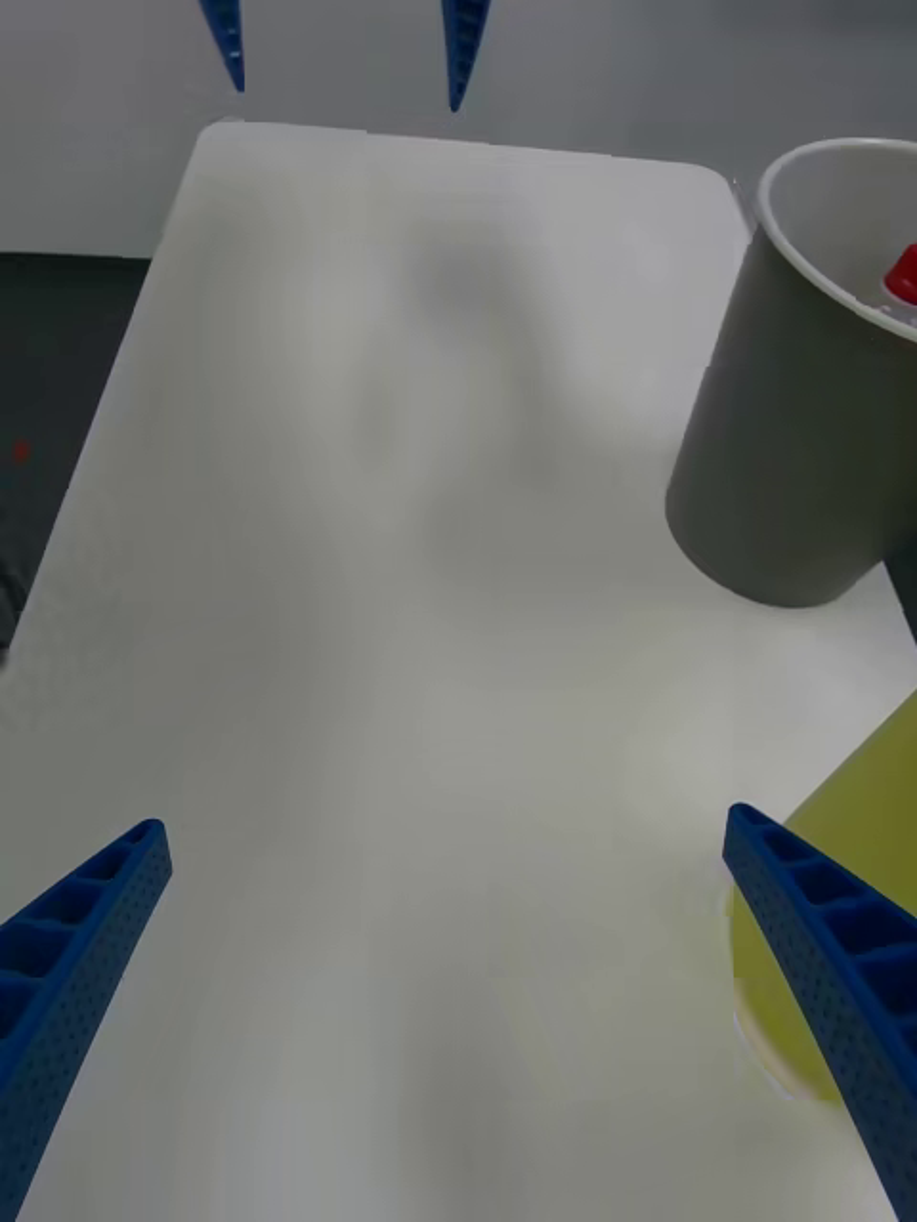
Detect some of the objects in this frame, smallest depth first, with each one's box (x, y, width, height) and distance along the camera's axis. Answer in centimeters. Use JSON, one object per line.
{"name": "yellow cup", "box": [732, 693, 185, 409], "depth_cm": 27.6}
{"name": "gray cup", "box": [667, 139, 250, 468], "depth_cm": 43.4}

